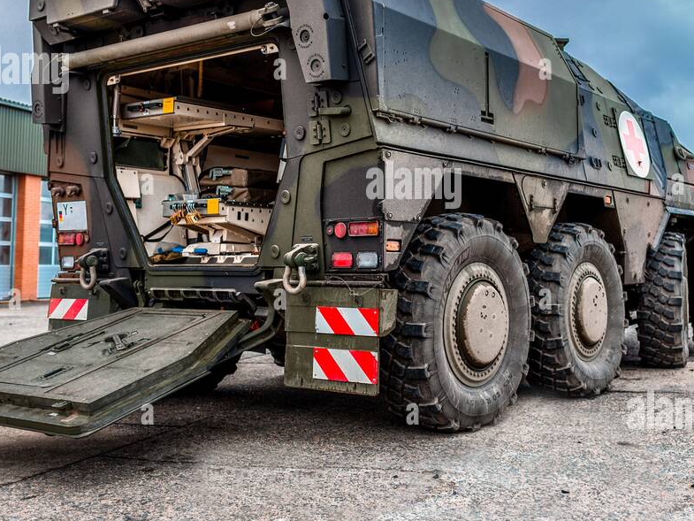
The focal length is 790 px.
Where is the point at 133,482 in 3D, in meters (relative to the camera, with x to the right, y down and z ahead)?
(-0.99, 1.04, 3.86)

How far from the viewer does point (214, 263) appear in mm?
5393

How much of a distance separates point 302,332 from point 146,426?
1.42 metres

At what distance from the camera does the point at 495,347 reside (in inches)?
198

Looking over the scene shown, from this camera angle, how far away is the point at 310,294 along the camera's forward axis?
457 cm

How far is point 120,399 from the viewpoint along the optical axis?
3901mm

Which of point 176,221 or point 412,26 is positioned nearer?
point 412,26

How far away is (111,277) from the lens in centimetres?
578

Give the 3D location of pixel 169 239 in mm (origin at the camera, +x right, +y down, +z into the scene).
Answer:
(-1330, -164, 6079)

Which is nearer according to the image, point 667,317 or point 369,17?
point 369,17

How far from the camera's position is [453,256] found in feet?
15.2

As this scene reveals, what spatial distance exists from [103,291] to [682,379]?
5.05 metres

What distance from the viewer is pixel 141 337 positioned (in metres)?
4.70

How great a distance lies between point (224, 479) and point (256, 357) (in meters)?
5.66

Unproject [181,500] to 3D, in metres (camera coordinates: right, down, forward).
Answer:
(-0.71, 1.04, 3.55)

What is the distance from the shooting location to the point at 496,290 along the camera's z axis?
506cm

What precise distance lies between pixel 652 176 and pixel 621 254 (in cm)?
131

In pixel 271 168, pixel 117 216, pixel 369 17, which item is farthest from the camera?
pixel 271 168

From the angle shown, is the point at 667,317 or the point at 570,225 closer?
the point at 570,225

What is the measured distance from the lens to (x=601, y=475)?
384cm

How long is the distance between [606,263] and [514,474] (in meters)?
3.13

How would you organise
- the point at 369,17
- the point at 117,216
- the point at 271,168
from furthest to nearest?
the point at 271,168
the point at 117,216
the point at 369,17

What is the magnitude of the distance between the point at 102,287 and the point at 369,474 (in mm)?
2673
